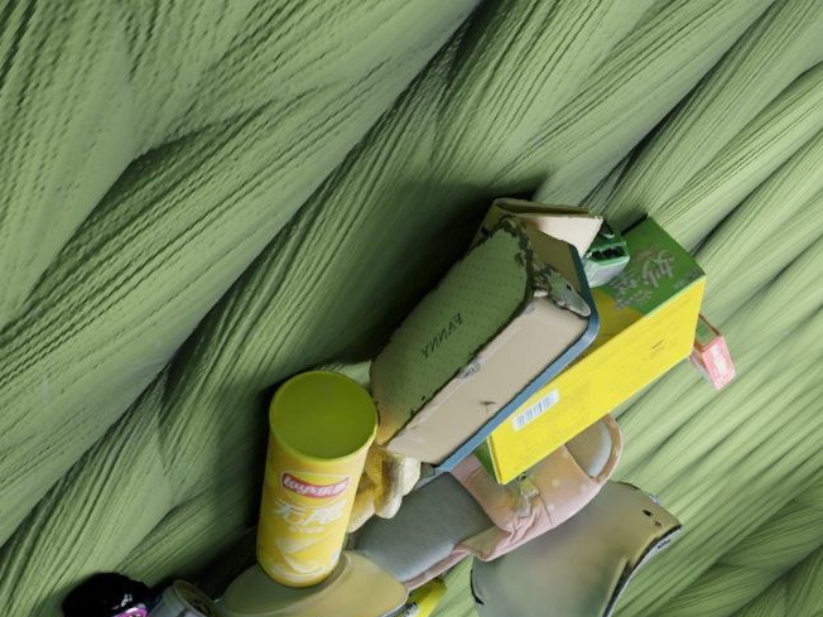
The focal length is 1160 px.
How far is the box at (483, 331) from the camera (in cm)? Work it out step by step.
Edge pixels: (374, 441), (575, 251)
Actual size across the view: about 18.1 cm
Apparent size = sqrt((575 - 374)^2 + (441 - 251)^2) = 277 px
Distance = focal length * actual size / apparent size = 1160 * 18.1 / 277 = 75.8 cm
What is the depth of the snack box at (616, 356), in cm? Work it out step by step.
Edge pixels: (669, 233), (500, 482)
Actual size across the view: about 24.6 cm
Apparent size = sqrt((669 - 500)^2 + (482 - 233)^2) = 301 px
Distance = focal length * actual size / apparent size = 1160 * 24.6 / 301 = 94.8 cm
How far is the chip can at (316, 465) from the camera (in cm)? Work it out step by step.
Edge pixels: (327, 370), (305, 587)
Actual size across the view: about 15.8 cm
Apparent size = sqrt((327 - 305)^2 + (587 - 370)^2) = 218 px
Distance = focal length * actual size / apparent size = 1160 * 15.8 / 218 = 84.1 cm
